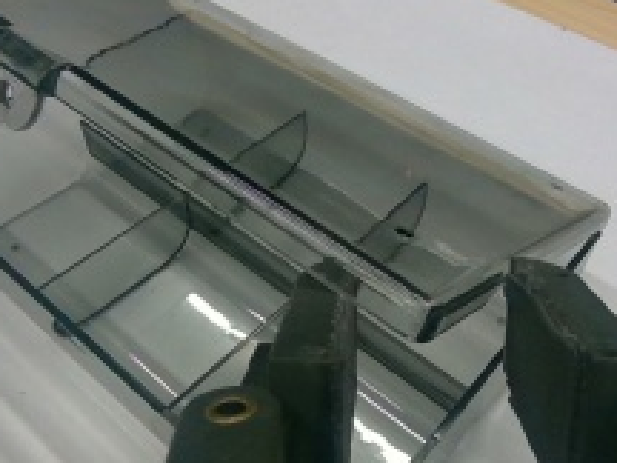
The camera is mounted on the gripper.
Can you tell me whether pixel <475, 118> or pixel <549, 407> is closer to the camera?
(A) pixel <549, 407>
(B) pixel <475, 118>
Answer: (A) pixel <549, 407>
which one closer to camera, pixel <181, 218> or pixel <315, 332>?
(A) pixel <181, 218>
(B) pixel <315, 332>
Answer: (B) pixel <315, 332>
Give me the range from the camera to pixel <29, 330>.
(A) 213mm
(B) 142mm
(C) 63mm
(D) 94mm
Answer: (A) 213mm
How far does pixel <95, 250> lie from the point of view of this shot?
(A) 234mm
(B) 134mm
Answer: (A) 234mm
What is the depth value of pixel <312, 18>?
(A) 221mm
(B) 348mm
Answer: (B) 348mm
